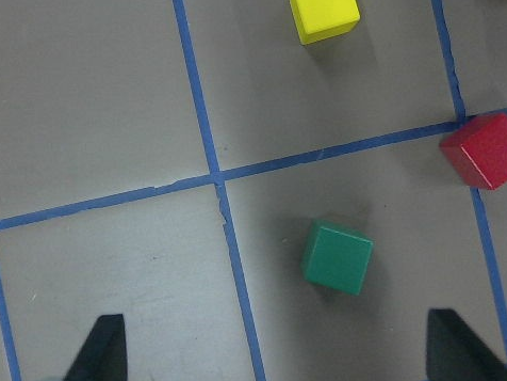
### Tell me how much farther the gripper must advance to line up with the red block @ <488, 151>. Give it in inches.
10.5 in.

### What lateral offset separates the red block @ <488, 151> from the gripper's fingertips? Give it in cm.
Right: 20.3 cm.

